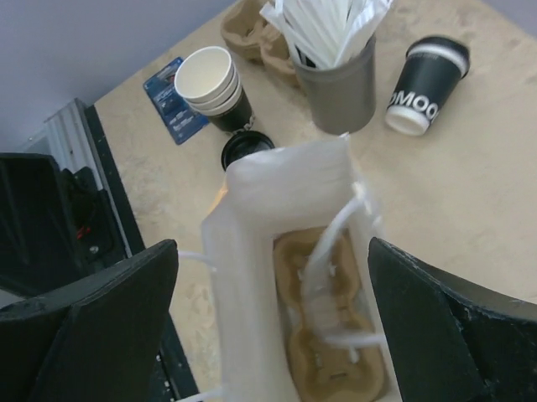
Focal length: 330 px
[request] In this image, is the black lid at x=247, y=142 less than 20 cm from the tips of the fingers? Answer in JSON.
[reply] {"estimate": false}
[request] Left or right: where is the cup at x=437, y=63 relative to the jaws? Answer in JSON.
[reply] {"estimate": "right"}
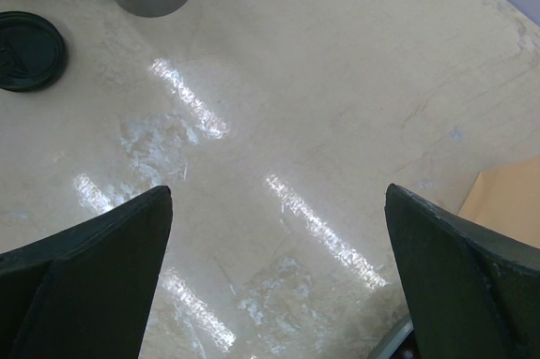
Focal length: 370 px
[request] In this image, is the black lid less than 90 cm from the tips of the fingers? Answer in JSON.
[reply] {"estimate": true}
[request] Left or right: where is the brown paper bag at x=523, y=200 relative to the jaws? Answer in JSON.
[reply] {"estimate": "right"}
